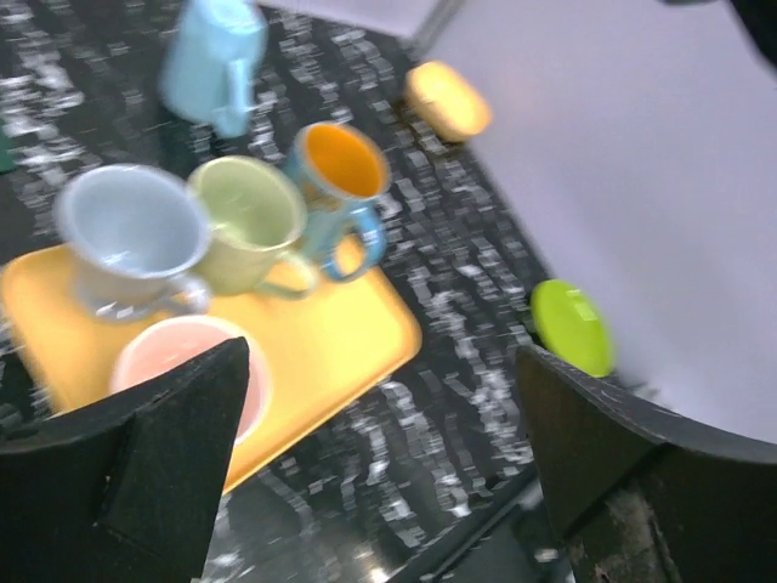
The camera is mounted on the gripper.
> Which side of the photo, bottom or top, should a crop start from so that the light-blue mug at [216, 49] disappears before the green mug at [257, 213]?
top
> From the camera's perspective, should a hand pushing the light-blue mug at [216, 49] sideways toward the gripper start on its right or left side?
left
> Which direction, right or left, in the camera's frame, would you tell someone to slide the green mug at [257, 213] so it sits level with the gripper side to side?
right
